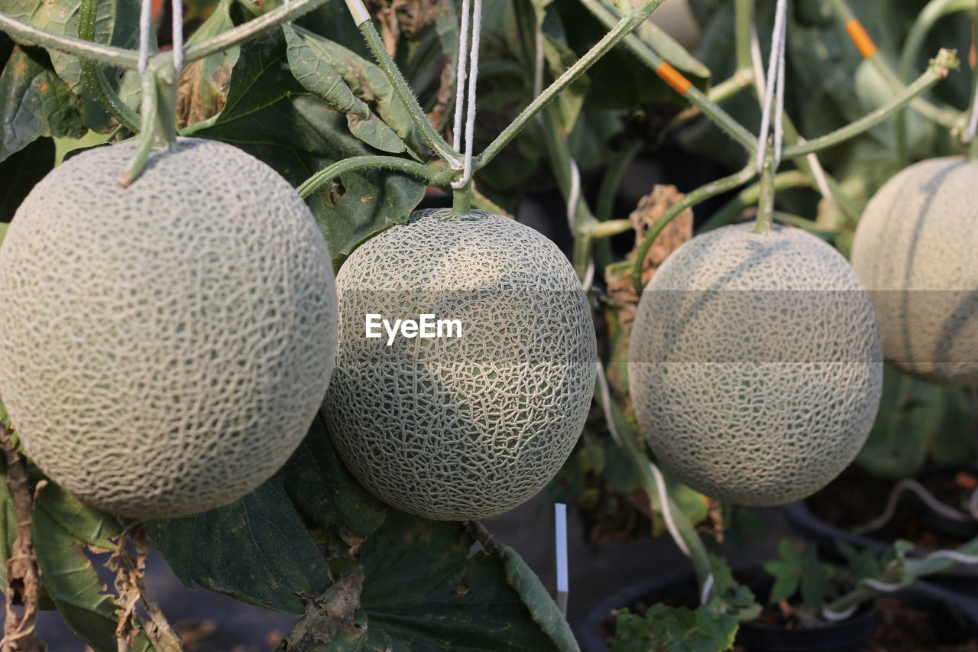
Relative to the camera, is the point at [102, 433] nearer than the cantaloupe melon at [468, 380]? Yes
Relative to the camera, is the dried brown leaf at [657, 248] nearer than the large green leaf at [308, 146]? No
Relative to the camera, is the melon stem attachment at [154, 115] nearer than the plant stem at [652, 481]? Yes
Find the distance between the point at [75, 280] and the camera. Roughly 0.525 m
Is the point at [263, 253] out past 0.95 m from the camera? No
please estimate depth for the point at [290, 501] Roughly 0.687 m
